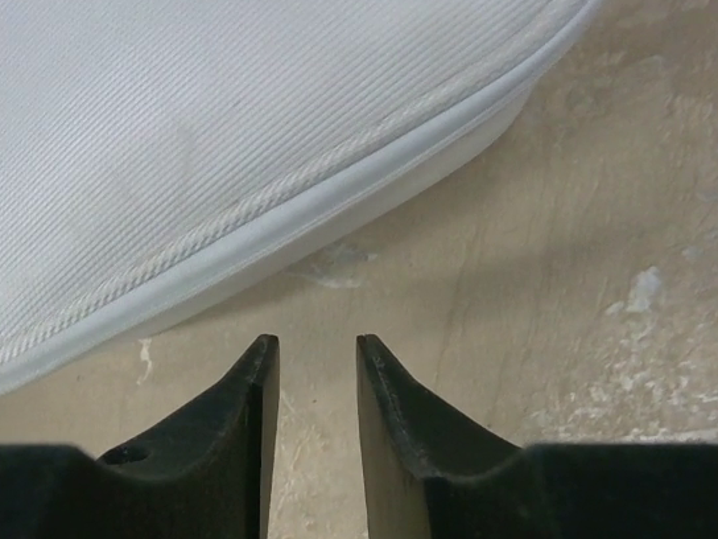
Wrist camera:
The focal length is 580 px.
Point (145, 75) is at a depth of 0.124 metres.
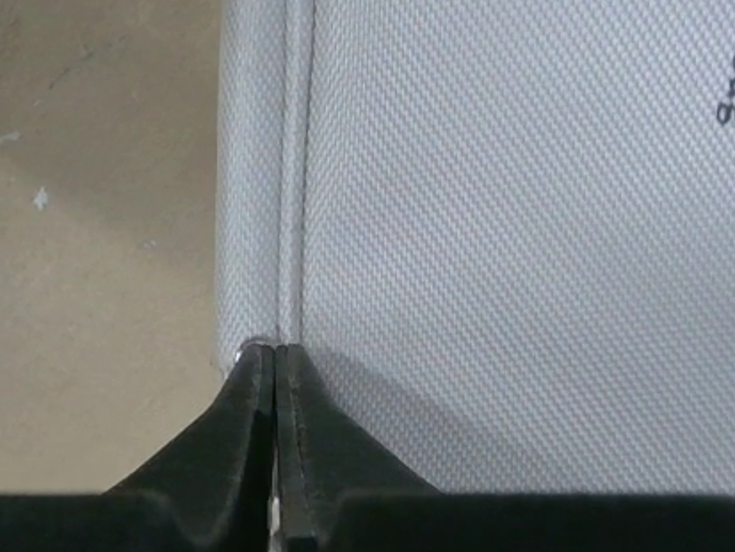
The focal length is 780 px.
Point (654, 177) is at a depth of 0.152 metres.
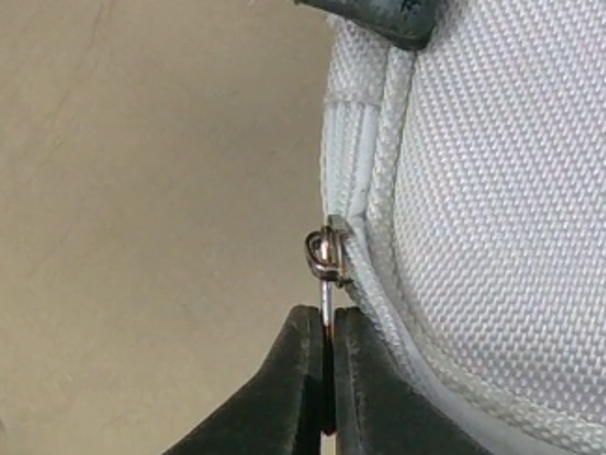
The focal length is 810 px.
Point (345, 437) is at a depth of 0.088 metres.
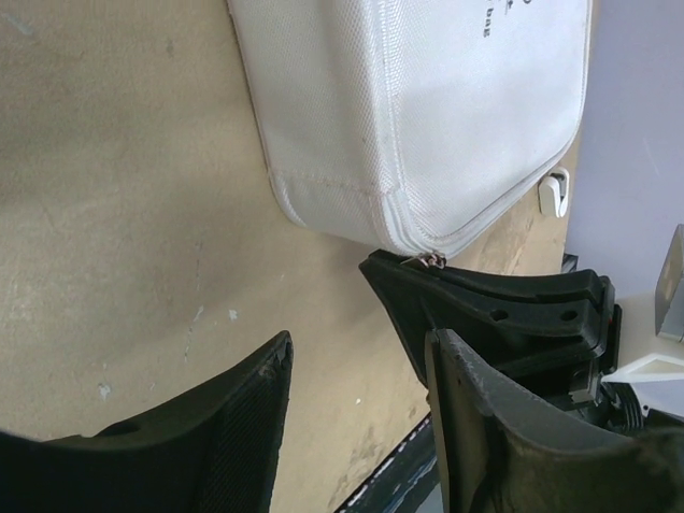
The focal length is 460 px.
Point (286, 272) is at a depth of 0.289 metres.
